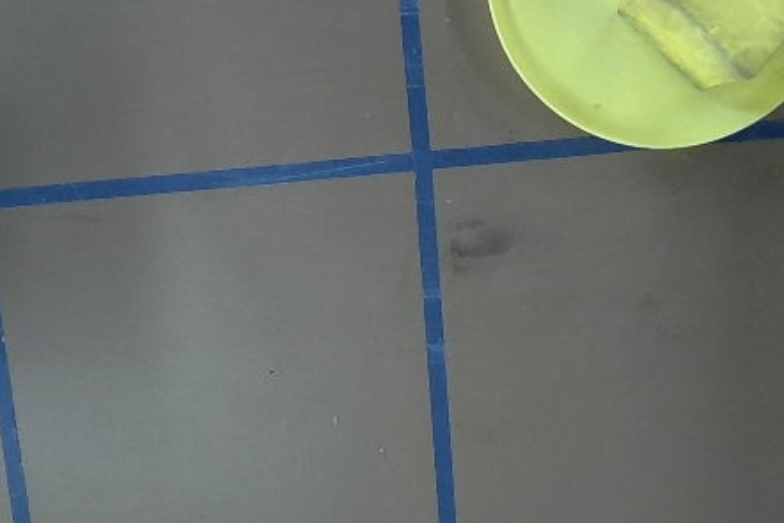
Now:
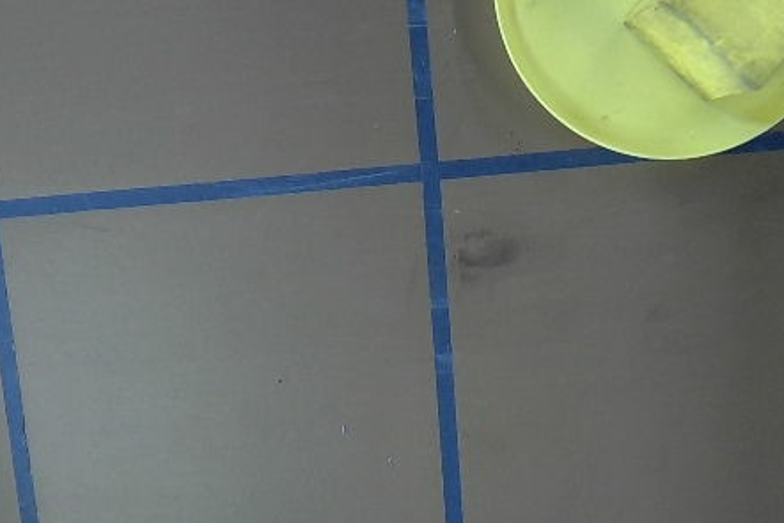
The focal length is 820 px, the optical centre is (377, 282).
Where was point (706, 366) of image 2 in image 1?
[699, 355]
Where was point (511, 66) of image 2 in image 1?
[503, 54]
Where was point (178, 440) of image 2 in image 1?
[169, 431]
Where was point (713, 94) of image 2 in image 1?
[707, 83]
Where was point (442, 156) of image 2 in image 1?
[434, 146]
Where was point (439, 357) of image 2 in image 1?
[431, 347]
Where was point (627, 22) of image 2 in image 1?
[620, 10]
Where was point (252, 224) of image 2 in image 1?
[243, 214]
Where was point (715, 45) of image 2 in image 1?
[709, 33]
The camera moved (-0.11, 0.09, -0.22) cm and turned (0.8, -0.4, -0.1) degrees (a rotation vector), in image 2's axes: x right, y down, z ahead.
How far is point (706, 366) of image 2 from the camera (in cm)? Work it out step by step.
In image 1: (699, 355)
Lens distortion: small
Without the rotation = (699, 355) rotated by (-0.8, 0.4, 0.1) degrees = (706, 367)
Parallax in y = 367 - 366 = 1 px, too small to triangulate
Depth by eye ≈ 45.4 cm
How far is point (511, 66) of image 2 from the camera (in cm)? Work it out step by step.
In image 1: (503, 54)
Lens distortion: small
Without the rotation = (503, 54) rotated by (-0.8, 0.4, 0.1) degrees = (509, 66)
Parallax in x = 509 - 511 = -2 px, too small to triangulate
Depth by eye ≈ 43.4 cm
